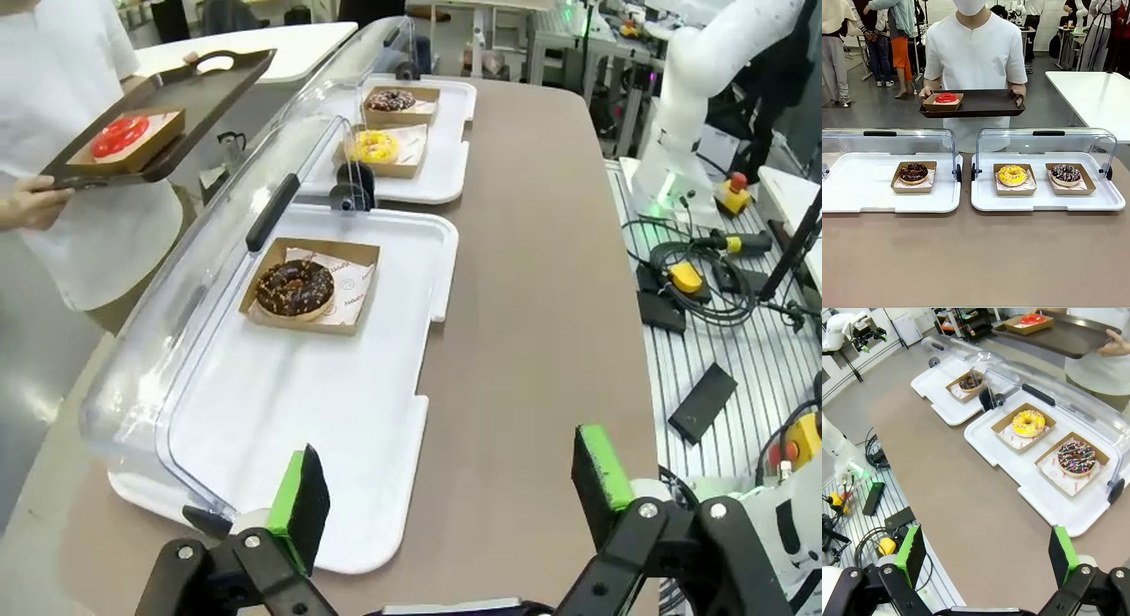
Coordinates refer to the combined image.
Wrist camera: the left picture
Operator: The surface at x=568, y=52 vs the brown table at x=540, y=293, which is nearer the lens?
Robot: The brown table at x=540, y=293 is in front.
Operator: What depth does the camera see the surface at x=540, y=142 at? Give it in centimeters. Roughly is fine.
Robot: 81 centimeters.
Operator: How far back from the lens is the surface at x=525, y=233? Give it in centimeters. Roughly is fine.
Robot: Roughly 64 centimeters from the viewpoint.
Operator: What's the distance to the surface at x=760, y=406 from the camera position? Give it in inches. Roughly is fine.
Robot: The surface at x=760, y=406 sits about 24 inches away.
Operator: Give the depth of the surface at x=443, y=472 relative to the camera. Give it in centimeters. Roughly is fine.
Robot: Approximately 42 centimeters.
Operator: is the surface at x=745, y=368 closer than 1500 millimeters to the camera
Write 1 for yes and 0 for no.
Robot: 1
